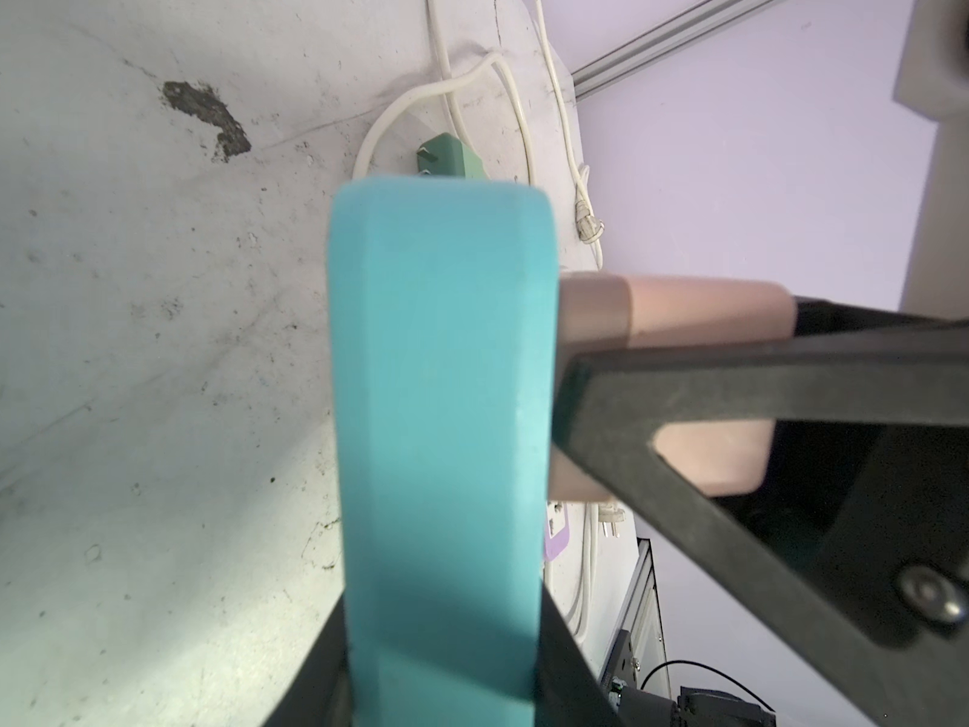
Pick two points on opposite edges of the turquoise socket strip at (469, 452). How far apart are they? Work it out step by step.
True size ≈ 3.0 cm
Endpoints: (338, 452), (548, 452)
Size in the image = 548 - 338 = 210 px
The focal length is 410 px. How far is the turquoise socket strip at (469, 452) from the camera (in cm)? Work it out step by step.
Distance from the camera = focal length · true size / size in the image = 410 · 3.0 / 210 = 5.9 cm
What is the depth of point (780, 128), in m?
0.56
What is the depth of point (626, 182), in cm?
66.6
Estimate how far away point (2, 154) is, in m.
0.11
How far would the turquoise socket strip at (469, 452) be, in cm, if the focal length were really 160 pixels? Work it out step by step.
Distance from the camera = focal length · true size / size in the image = 160 · 3.0 / 210 = 2.3 cm
